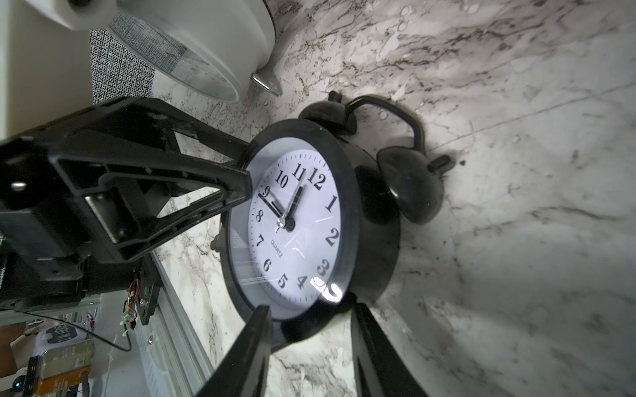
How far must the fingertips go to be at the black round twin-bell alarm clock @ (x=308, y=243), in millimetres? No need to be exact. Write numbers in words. Thirty-one millimetres.
